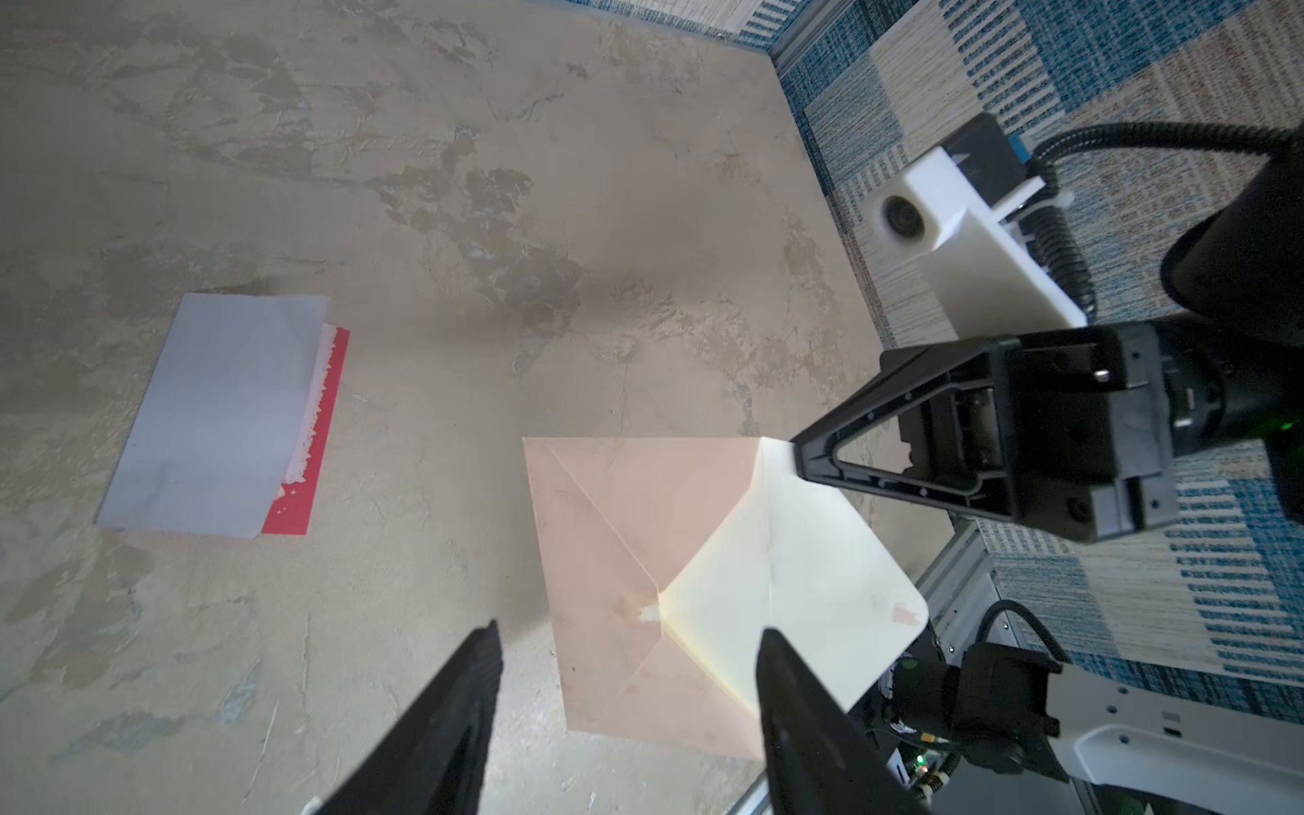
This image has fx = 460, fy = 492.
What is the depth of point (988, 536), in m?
0.67
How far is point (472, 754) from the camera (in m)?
0.08
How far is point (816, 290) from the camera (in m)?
0.60
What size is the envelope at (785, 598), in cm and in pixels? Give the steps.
True size ≈ 16.5 cm
Edge pixels: (549, 598), (922, 598)
Size in the image = 922 − 549 = 373 px
